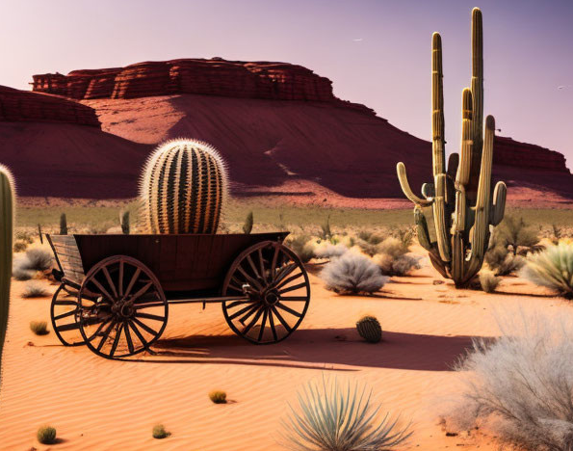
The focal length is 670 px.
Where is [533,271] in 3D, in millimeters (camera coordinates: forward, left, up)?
(15505, -5633, -1041)

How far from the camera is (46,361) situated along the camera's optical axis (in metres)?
8.84

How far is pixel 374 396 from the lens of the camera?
7225 millimetres

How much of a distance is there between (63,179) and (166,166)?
6410 centimetres

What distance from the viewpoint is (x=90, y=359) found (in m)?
8.89

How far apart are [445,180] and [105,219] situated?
111 feet

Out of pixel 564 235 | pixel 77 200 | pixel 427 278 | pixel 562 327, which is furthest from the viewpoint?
pixel 77 200

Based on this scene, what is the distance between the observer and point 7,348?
966 cm

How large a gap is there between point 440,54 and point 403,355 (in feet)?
31.6

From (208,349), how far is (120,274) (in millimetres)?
1858

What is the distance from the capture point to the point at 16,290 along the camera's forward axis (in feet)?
49.8

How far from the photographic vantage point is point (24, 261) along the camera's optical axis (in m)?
17.6

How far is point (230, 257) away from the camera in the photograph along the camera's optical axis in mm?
9640

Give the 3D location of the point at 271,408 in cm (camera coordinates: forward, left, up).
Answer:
(692, 16, -188)

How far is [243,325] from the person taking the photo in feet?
37.0

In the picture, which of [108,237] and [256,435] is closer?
[256,435]

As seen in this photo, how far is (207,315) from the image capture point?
496 inches

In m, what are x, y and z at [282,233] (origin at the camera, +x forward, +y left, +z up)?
(9.92, 0.06, -0.12)

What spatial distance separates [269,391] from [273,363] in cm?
123

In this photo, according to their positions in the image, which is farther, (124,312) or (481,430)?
(124,312)

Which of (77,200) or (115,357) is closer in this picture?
(115,357)

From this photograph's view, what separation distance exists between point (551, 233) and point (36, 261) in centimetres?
3004

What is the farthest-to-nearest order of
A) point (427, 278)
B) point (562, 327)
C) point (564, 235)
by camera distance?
point (564, 235) > point (427, 278) > point (562, 327)
